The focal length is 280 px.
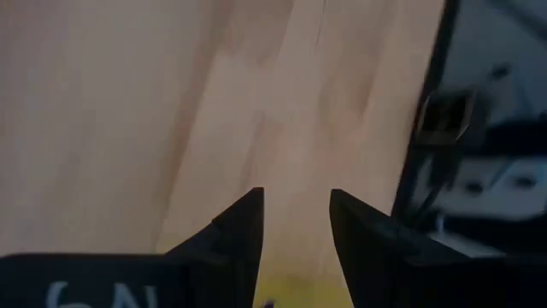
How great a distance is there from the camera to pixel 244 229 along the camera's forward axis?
0.071m

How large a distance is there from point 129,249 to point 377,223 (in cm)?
18.2

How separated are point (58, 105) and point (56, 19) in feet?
0.185

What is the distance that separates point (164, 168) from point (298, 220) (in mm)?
115

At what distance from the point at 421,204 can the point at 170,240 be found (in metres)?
0.221

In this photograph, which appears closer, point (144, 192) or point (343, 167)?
point (144, 192)

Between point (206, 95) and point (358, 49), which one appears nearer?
point (206, 95)

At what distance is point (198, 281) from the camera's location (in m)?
0.038

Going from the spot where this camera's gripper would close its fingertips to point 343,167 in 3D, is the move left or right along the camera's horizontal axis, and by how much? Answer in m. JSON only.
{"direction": "right", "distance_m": 0.051}

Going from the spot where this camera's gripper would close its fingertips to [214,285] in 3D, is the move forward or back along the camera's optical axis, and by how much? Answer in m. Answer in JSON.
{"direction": "back", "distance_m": 0.065}

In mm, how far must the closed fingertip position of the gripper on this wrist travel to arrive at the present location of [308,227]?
135

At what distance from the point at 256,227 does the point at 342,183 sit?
0.176 m

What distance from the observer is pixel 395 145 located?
26.7 cm

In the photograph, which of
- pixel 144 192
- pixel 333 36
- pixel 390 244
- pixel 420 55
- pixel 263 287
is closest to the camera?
pixel 390 244

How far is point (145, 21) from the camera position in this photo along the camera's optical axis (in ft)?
0.643

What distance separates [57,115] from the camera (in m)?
0.179

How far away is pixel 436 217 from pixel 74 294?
0.278 metres

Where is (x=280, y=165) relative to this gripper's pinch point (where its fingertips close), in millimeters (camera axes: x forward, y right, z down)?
(119, -6, -12)

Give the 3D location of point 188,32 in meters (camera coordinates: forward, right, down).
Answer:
(0.205, -0.065, -0.093)

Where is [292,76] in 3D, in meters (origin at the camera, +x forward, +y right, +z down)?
(0.232, 0.014, -0.067)

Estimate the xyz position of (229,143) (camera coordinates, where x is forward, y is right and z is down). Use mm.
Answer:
(215, -36, -10)

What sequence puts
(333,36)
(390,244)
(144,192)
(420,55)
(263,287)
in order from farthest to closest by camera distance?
(420,55) > (333,36) > (263,287) > (144,192) > (390,244)

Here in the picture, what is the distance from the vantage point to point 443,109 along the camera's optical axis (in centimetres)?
24.1

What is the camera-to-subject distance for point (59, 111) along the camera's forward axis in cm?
17.9

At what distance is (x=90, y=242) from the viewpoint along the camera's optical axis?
185mm

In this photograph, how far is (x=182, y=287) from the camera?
3.5cm

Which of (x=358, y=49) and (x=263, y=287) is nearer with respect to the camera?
(x=263, y=287)
